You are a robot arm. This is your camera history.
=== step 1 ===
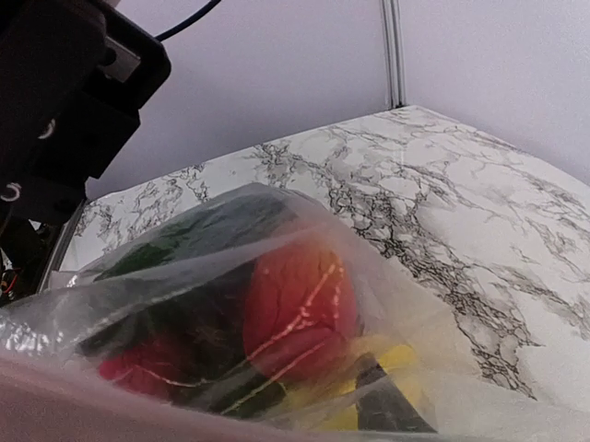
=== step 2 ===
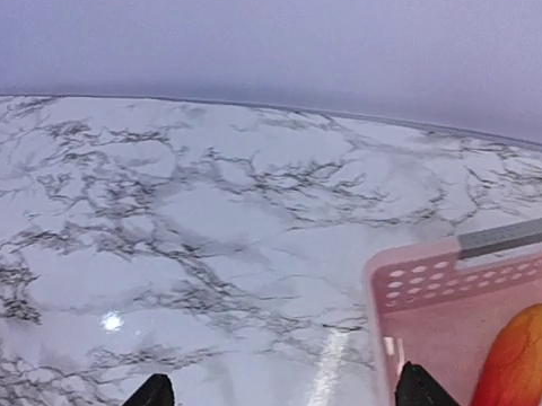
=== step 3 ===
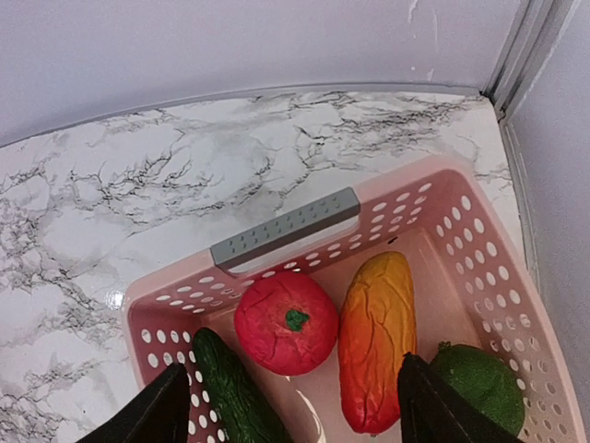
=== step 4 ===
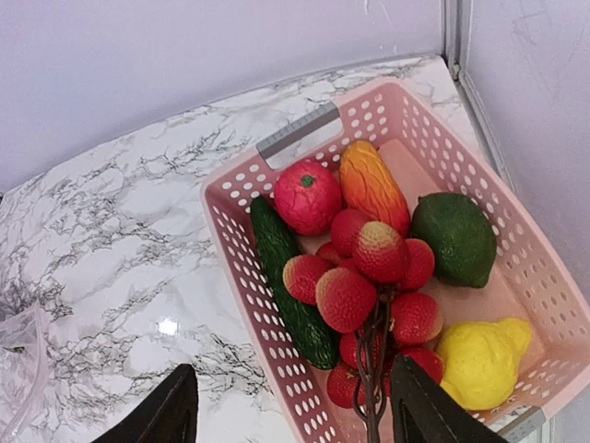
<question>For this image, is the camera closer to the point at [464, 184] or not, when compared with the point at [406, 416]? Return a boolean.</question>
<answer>False</answer>
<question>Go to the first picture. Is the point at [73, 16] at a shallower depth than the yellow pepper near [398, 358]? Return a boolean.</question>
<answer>True</answer>
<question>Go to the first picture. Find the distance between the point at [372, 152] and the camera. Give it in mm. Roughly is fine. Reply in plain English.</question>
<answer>Relative to the camera, the point at [372, 152] sits at a depth of 460 millimetres.</answer>
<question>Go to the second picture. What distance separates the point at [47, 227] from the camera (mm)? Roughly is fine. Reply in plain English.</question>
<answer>Along the camera's viewing axis, the point at [47, 227] is 409 millimetres out.</answer>
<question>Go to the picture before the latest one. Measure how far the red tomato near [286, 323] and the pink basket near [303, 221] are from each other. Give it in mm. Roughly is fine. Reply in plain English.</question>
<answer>The Euclidean distance from the red tomato near [286, 323] to the pink basket near [303, 221] measures 54 millimetres.</answer>
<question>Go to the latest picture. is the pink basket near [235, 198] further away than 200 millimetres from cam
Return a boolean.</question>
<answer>True</answer>
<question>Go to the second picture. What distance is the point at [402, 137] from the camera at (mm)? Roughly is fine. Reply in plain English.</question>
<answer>Looking through the camera, the point at [402, 137] is about 383 millimetres away.</answer>
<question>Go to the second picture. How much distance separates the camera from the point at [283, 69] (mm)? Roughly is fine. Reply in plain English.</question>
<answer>The point at [283, 69] appears at a camera distance of 417 millimetres.</answer>
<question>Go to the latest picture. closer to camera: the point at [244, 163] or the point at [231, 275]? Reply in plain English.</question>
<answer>The point at [244, 163] and the point at [231, 275] differ in depth, and the closer of them is the point at [231, 275].</answer>
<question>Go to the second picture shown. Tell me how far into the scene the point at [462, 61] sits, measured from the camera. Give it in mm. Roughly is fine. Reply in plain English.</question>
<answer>In camera coordinates, the point at [462, 61] has a depth of 325 millimetres.</answer>
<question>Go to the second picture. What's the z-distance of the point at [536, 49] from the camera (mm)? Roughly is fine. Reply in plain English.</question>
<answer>The distance from the camera to the point at [536, 49] is 279 millimetres.</answer>
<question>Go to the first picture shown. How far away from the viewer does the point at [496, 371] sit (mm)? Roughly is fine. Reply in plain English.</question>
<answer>Measured from the camera, the point at [496, 371] is 167 millimetres away.</answer>
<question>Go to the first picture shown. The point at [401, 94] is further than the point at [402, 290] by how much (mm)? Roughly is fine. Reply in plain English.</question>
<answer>How much farther the point at [401, 94] is than the point at [402, 290] from the camera: 438 millimetres.</answer>
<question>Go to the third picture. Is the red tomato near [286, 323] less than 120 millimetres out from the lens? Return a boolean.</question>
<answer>False</answer>
